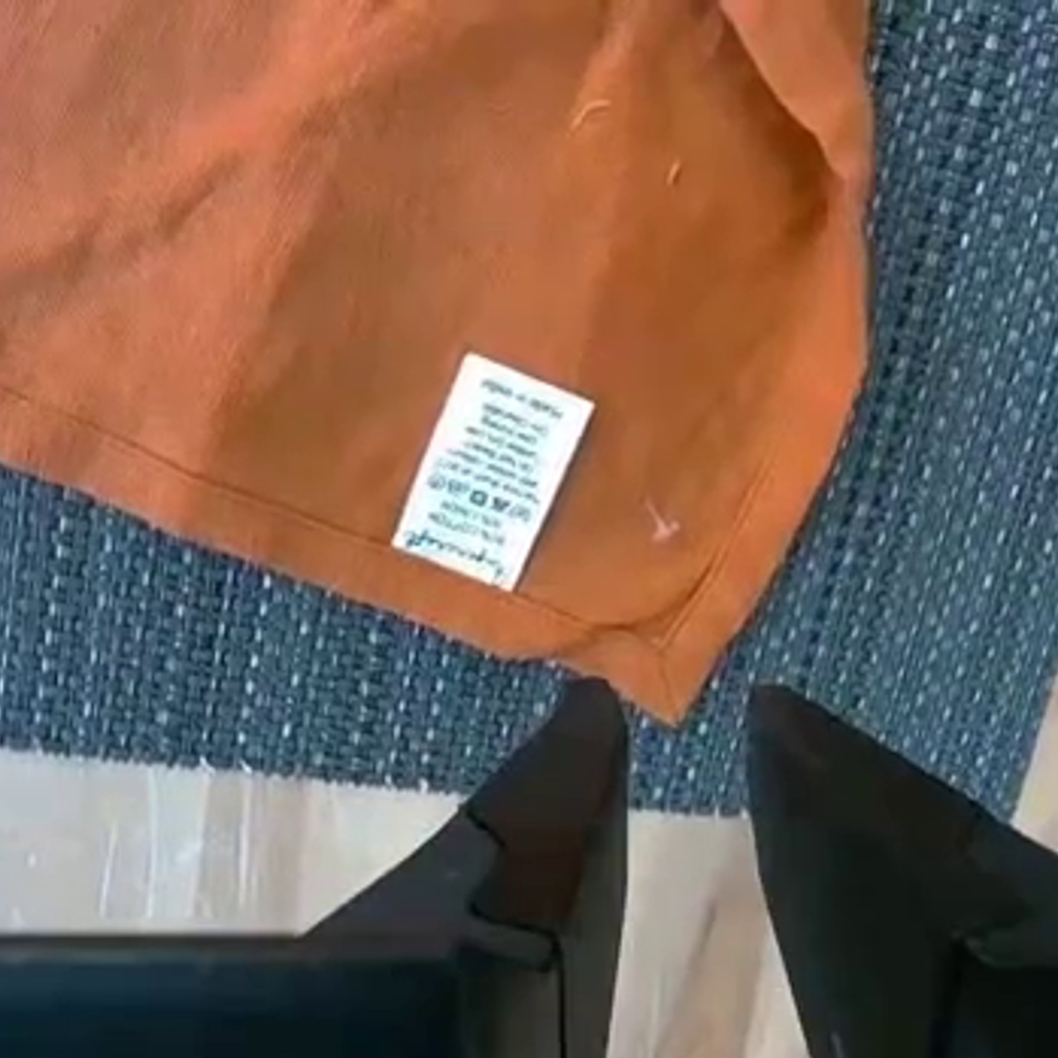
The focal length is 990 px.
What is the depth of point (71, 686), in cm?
18.1
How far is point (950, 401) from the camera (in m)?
0.210
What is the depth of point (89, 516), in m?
0.174
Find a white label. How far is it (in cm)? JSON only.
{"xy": [507, 435], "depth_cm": 18.8}
